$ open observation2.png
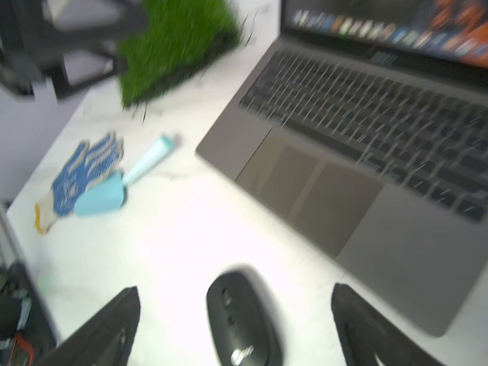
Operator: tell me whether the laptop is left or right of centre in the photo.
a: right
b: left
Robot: a
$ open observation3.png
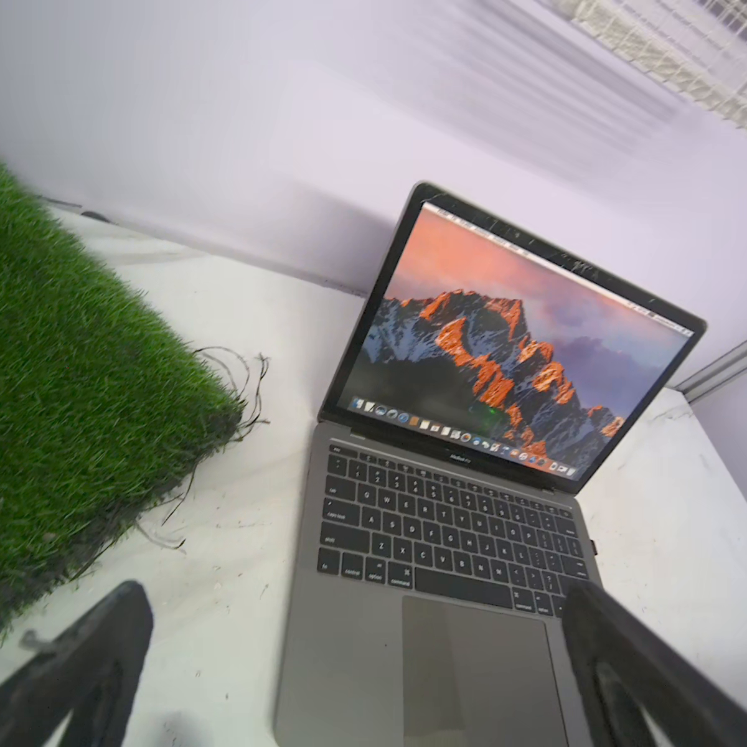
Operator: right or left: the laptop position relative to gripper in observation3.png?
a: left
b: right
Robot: b
